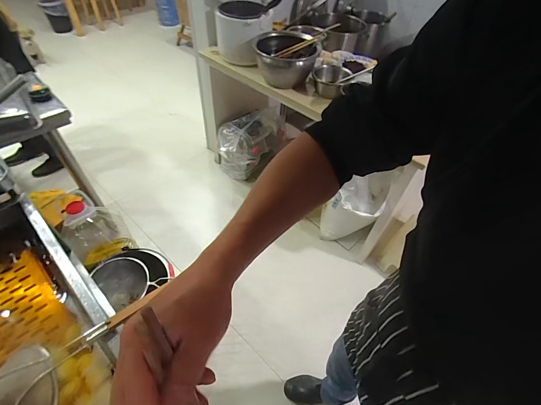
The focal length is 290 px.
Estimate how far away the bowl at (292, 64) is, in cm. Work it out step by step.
Endpoints: (254, 49), (321, 49)
True span ≈ 30.3 cm
Apparent span = 321 - 254 = 67 px
Depth = focal length · true span / apparent span = 290 · 30.3 / 67 = 131.1 cm
